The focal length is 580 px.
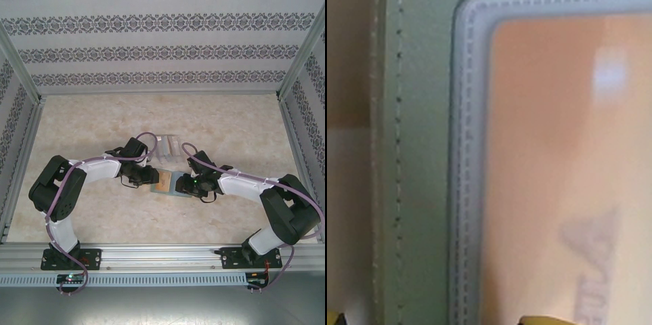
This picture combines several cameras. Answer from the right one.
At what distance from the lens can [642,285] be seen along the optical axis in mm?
131

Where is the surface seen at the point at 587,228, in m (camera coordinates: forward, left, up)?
(0.112, -0.018, -0.012)

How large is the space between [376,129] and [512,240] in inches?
1.25

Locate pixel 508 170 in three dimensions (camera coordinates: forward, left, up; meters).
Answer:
(0.094, -0.003, -0.001)

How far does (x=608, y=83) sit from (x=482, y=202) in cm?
3.2

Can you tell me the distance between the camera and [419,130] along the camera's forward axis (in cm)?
8.2

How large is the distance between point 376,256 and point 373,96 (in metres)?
0.024

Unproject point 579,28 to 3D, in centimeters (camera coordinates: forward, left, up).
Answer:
(9.6, -1.4, 2.2)

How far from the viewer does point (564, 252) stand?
0.109 meters

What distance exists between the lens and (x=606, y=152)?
109 millimetres

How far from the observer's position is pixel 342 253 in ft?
0.304

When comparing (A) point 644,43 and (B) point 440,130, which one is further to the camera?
(A) point 644,43

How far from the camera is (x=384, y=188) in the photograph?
8.3 cm

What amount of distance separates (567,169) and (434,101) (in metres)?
0.031

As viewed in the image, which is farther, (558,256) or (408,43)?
(558,256)

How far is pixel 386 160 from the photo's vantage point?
0.082 metres

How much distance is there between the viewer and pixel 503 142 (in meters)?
0.092

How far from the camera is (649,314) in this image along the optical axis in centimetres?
13.6

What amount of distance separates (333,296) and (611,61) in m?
0.062

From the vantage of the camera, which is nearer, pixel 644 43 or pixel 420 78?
pixel 420 78

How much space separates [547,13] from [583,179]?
3.2cm
